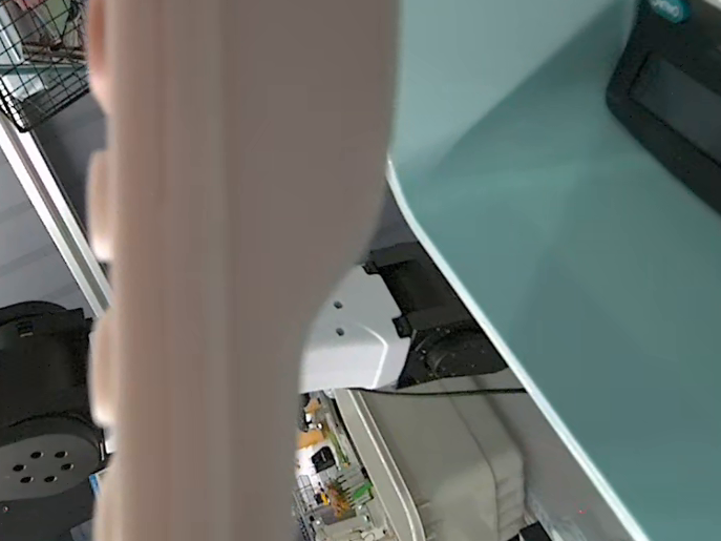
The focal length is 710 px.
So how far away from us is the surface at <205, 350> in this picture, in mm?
Close to 60 millimeters.
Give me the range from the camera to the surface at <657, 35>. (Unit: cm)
Close to 29.2 centimeters.
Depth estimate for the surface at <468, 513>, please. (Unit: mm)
That's 858 millimeters.
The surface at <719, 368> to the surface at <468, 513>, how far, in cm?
I'd say 64.3 centimeters.
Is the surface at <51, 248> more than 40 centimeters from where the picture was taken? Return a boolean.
true
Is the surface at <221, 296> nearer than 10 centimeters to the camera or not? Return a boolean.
true
